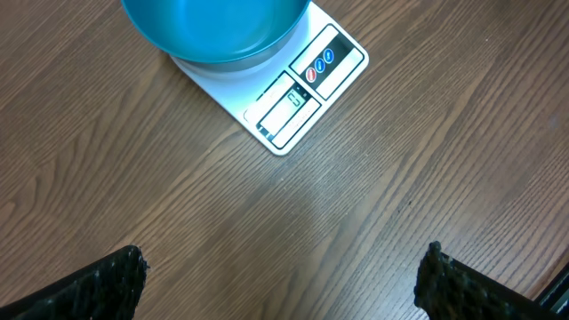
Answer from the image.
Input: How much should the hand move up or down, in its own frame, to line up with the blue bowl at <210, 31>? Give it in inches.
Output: up: 2.4 in
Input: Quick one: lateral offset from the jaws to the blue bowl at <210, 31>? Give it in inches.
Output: left: 3.1 in
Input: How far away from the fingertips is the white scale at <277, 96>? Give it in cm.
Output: about 23.8 cm
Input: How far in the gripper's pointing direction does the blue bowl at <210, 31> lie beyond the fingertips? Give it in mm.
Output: about 261 mm
